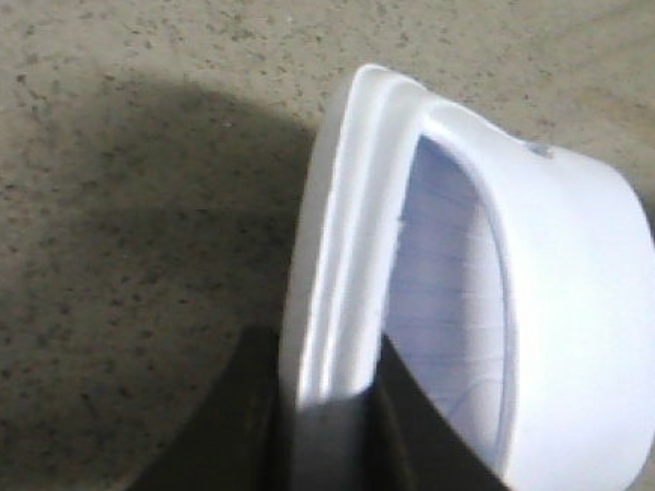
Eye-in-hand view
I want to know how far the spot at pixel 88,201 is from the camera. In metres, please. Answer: I'd say 0.188 metres.
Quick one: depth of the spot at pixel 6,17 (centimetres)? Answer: Roughly 18.1 centimetres.
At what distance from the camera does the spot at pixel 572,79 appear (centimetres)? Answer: I'd estimate 40.9 centimetres.
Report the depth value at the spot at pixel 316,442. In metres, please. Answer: Its depth is about 0.096 metres.
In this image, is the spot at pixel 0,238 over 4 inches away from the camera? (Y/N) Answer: Y
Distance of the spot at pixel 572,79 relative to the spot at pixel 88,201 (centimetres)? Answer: Somewhere around 30.7 centimetres.
